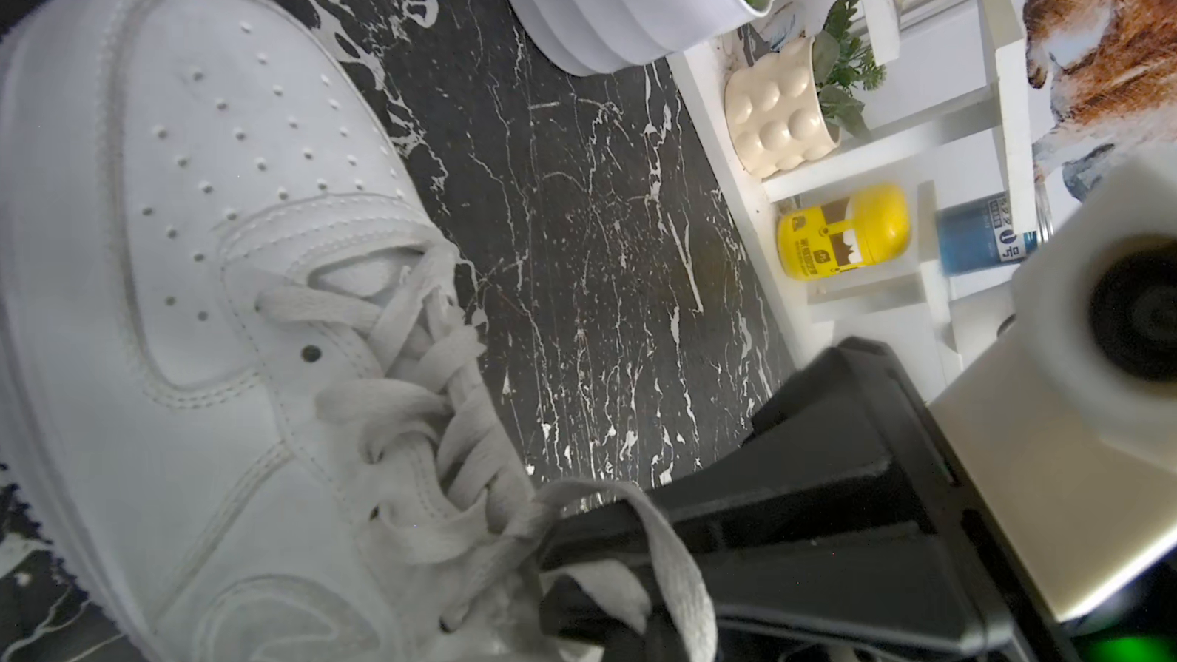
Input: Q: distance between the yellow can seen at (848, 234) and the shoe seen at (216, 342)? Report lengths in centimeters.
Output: I'd say 49.2cm.
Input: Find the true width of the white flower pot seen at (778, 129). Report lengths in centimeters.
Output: I'd say 8.0cm.
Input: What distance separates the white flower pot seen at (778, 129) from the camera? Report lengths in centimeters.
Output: Looks like 44.0cm.
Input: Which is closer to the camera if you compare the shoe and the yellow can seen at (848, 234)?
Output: That would be the shoe.
